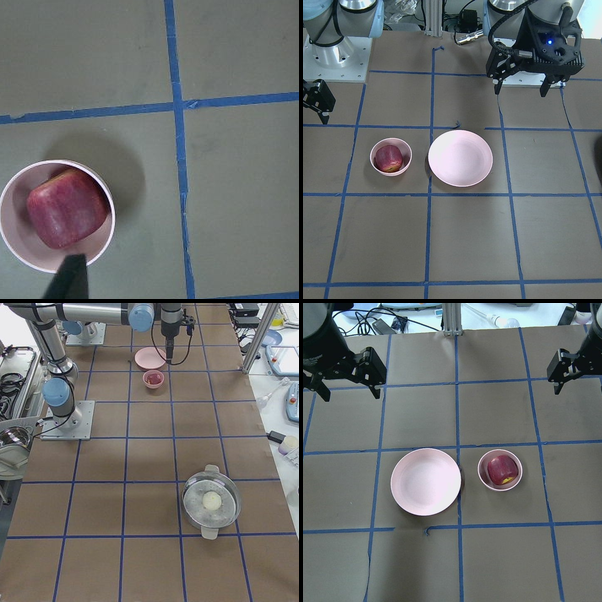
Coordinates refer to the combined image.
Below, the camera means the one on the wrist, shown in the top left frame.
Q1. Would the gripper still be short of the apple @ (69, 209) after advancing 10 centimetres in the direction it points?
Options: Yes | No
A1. Yes

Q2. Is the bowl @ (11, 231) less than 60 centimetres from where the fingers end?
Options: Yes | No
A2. Yes

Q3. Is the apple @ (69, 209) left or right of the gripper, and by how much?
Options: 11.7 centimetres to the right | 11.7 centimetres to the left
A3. 11.7 centimetres to the left

